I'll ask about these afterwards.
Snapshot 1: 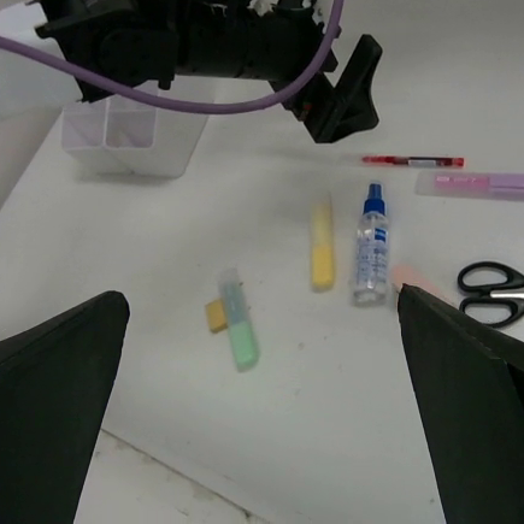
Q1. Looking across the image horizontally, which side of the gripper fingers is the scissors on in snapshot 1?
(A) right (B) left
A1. A

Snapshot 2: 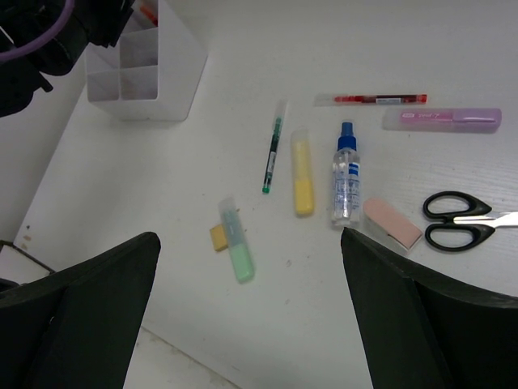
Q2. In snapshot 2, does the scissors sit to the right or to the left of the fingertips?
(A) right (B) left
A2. A

